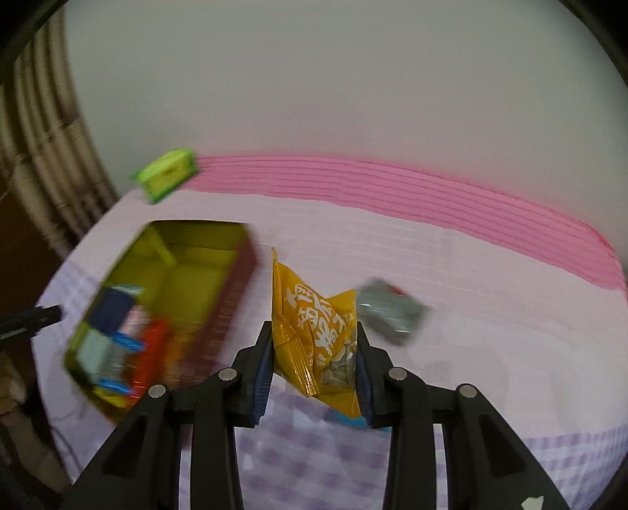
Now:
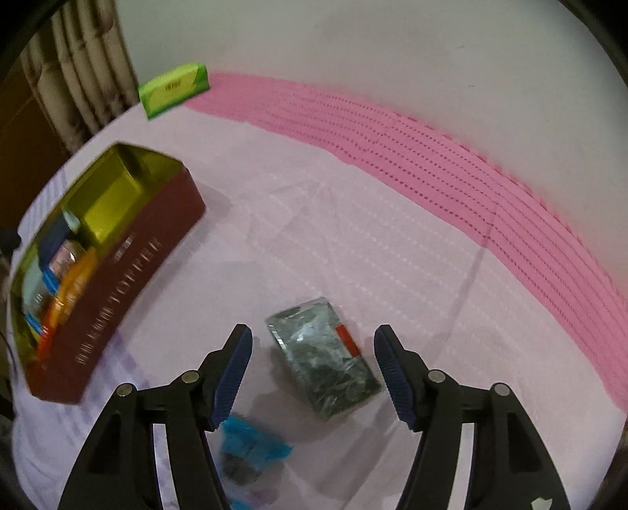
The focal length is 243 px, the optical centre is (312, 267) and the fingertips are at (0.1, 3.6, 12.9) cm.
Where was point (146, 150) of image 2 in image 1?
[196, 221]
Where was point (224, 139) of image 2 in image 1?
[243, 209]
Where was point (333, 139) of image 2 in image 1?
[327, 193]
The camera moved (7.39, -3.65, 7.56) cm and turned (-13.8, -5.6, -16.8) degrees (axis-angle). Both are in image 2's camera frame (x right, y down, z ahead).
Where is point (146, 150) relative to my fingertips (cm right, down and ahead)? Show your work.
Same point in image 1: (196, 221)
Lens distortion: too large to triangulate
Depth by eye: about 16.7 cm
Right of the camera: about -15.4 cm
Down from the camera: about -10.9 cm
Offset = (right, down, depth) - fingertips = (-15.4, -10.9, 16.7) - (0.1, 3.6, 12.9) = (-15.5, -14.5, 3.8) cm
Between the fingers? no
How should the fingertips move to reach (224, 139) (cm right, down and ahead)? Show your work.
Same point in image 1: (243, 209)
Lens distortion: too large to triangulate
Depth by eye: about 24.3 cm
Right of the camera: about -10.3 cm
Down from the camera: about -15.1 cm
Offset = (right, down, depth) - fingertips = (-10.3, -15.1, 24.3) - (0.1, 3.6, 12.9) = (-10.4, -18.7, 11.4) cm
Between the fingers? no
